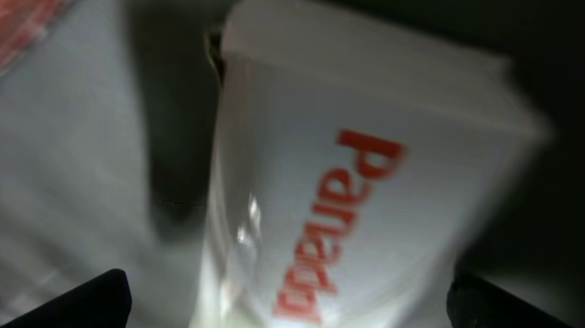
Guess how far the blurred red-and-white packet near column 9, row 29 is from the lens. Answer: 5.7 cm
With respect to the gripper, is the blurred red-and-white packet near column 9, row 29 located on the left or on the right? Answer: left
